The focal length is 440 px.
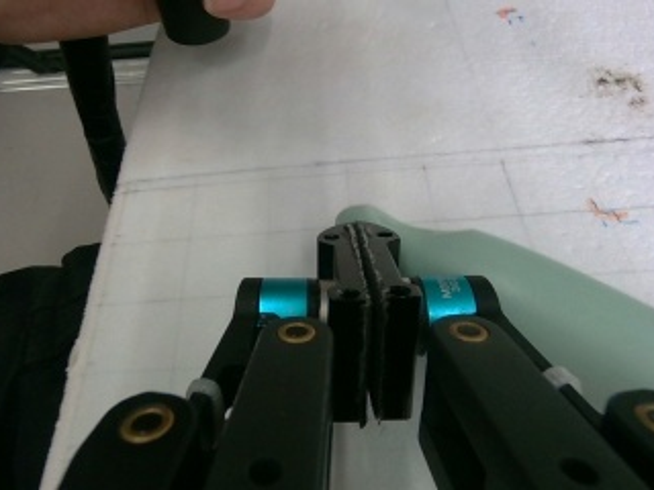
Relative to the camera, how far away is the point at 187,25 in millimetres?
164

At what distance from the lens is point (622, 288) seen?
108mm

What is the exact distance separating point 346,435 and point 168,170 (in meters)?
0.101

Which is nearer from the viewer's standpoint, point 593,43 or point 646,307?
point 646,307

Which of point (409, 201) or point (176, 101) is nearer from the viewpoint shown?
point (409, 201)

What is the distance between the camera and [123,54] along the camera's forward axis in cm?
119.5

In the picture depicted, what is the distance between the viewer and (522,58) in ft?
0.538

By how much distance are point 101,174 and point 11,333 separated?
0.103m

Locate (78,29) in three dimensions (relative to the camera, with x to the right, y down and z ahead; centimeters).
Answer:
(-9.5, -8.2, 16.4)

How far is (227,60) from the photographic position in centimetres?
17.5

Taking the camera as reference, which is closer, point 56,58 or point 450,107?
point 450,107

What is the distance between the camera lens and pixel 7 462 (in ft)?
0.521

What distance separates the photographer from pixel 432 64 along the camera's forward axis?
0.541ft

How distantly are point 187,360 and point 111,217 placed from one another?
0.056 m

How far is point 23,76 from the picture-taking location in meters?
1.202

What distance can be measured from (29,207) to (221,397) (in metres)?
1.093

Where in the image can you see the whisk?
(538, 297)

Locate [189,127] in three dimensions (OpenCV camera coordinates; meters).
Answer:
(-0.049, -0.042, 0.155)
